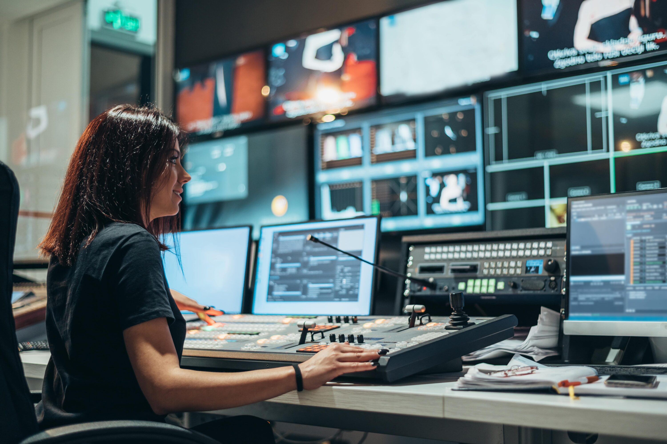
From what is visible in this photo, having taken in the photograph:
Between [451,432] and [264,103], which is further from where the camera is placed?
[264,103]

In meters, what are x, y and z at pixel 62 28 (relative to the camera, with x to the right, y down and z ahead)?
(-1.69, -1.20, 3.48)

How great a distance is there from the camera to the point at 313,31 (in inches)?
101

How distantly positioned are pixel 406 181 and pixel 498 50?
59cm

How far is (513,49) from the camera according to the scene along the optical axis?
80.3 inches

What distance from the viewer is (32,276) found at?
3.44 m

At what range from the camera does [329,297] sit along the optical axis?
177 cm

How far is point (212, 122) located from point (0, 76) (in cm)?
171

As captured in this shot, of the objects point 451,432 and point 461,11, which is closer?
point 451,432

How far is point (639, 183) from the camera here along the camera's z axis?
1.81 meters

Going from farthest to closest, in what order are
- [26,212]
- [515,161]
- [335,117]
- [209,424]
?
[26,212], [335,117], [515,161], [209,424]

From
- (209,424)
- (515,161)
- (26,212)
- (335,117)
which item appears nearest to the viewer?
(209,424)

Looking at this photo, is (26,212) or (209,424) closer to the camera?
(209,424)

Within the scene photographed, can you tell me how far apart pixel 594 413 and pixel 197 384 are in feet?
2.03

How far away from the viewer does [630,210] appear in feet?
4.67

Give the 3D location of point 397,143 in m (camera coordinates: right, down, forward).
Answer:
(0.26, -0.32, 2.26)

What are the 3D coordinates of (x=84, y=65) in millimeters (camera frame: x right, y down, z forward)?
(-1499, -946, 3371)

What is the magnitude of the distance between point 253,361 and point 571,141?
54.5 inches

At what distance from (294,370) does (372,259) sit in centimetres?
74

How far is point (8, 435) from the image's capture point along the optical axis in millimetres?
823

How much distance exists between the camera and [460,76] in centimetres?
215

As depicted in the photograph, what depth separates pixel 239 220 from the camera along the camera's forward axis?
2.75 m

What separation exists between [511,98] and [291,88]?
1.04 m
